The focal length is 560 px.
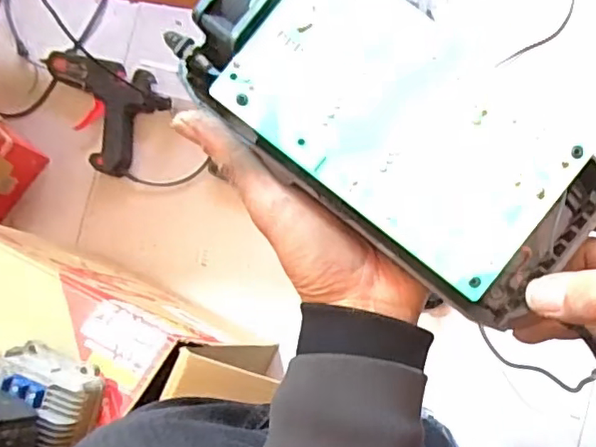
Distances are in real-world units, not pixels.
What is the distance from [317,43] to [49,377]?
405mm

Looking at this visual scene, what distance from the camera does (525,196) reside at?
9.65 inches

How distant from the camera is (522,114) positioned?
25.4 cm

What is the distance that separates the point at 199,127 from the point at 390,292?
0.413ft

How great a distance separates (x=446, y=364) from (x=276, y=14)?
1.808 ft

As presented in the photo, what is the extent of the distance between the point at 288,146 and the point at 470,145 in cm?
8.5

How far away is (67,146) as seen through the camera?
0.98 metres

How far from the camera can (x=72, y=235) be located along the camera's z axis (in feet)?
3.17

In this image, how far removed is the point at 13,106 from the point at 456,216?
914 millimetres

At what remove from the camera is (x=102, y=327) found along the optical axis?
599 mm

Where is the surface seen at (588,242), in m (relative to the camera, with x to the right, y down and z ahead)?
(0.160, 0.009, 0.287)

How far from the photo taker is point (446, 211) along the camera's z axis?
256 mm

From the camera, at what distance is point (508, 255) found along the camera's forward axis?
24.2 centimetres

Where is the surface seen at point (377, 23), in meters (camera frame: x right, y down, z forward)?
(0.041, -0.090, 0.279)

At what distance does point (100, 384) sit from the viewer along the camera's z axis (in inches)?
21.51

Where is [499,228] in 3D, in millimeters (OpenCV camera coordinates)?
(92, 2, 246)

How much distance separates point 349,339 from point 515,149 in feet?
0.44

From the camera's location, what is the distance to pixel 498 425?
2.312ft
